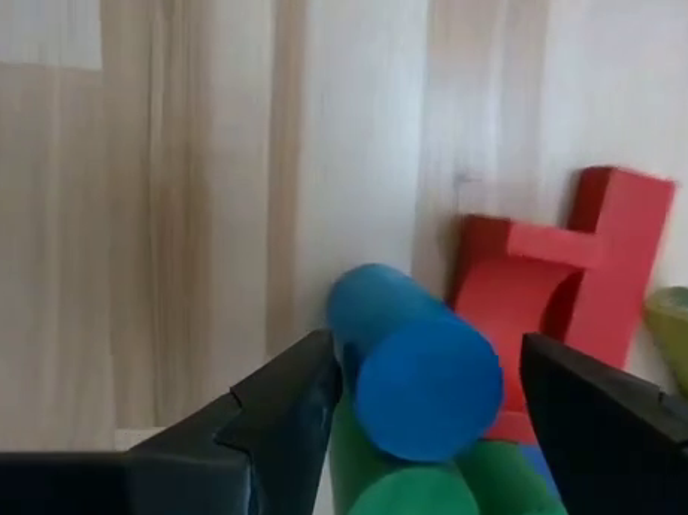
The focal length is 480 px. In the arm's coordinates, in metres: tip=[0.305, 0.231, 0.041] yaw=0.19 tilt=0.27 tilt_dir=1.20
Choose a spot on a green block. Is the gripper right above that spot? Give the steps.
Green block: pixel (397, 497)
Where the gripper would land: (433, 350)
Gap right in the picture ≈ -0.012 m
Gap up in the picture ≈ -0.023 m
Picture right, in the arm's axes = (cos(yaw), sin(yaw)) = (cos(0.19), sin(0.19)) = (0.982, 0.189)
Picture up, in the arm's axes = (-sin(yaw), cos(yaw)) = (-0.189, 0.982)
Move = gap right × picture right + gap up × picture up = -0.012 × (0.982, 0.189) + (-0.023) × (-0.189, 0.982) = (-0.007, -0.025) m
Goal = tip + move = (0.305, 0.231) + (-0.007, -0.025) = (0.298, 0.206) m
Distance to move = √((-0.007)² + (-0.025)²) = 0.026 m
Lined up (within 0.02 m)? 0.026 ≥ 0.02, so no
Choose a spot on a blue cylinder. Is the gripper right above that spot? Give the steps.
Blue cylinder: pixel (420, 361)
Where the gripper would land: (433, 350)
Gap right in the picture ≈ -0.006 m
Gap up in the picture ≈ 0.003 m
Picture right, in the arm's axes = (cos(yaw), sin(yaw)) = (cos(0.19), sin(0.19)) = (0.982, 0.189)
Picture up, in the arm's axes = (-sin(yaw), cos(yaw)) = (-0.189, 0.982)
Move = gap right × picture right + gap up × picture up = -0.006 × (0.982, 0.189) + 0.003 × (-0.189, 0.982) = (-0.006, 0.002) m
Goal = tip + move = (0.305, 0.231) + (-0.006, 0.002) = (0.299, 0.233) m
Distance to move = √((-0.006)² + 0.002²) = 0.006 m
Lined up (within 0.02 m)? 0.006 < 0.02, so yes
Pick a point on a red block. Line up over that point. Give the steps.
Red block: pixel (552, 281)
Where the gripper would land: (433, 350)
Gap right in the picture ≈ 0.045 m
Gap up in the picture ≈ 0.011 m
Picture right, in the arm's axes = (cos(yaw), sin(yaw)) = (cos(0.19), sin(0.19)) = (0.982, 0.189)
Picture up, in the arm's axes = (-sin(yaw), cos(yaw)) = (-0.189, 0.982)
Move = gap right × picture right + gap up × picture up = 0.045 × (0.982, 0.189) + 0.011 × (-0.189, 0.982) = (0.042, 0.019) m
Goal = tip + move = (0.305, 0.231) + (0.042, 0.019) = (0.347, 0.250) m
Distance to move = √(0.042² + 0.019²) = 0.046 m
Lined up before moving (within 0.02 m)? 0.046 ≥ 0.02, so no
